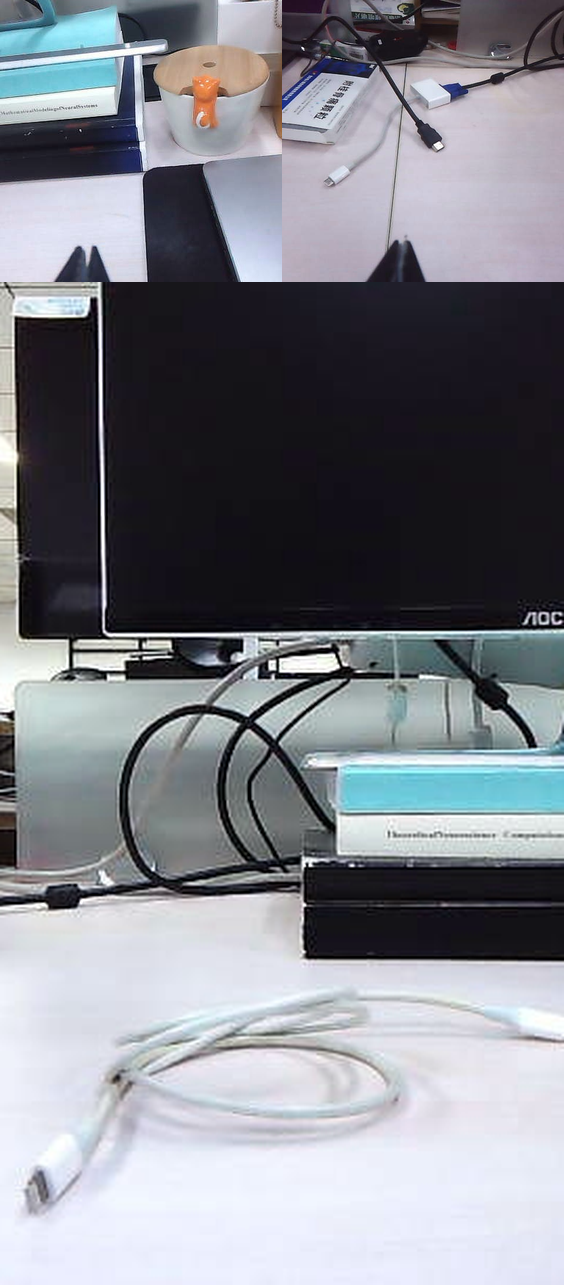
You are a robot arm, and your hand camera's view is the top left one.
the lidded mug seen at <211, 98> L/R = right
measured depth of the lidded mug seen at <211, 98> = 272 millimeters
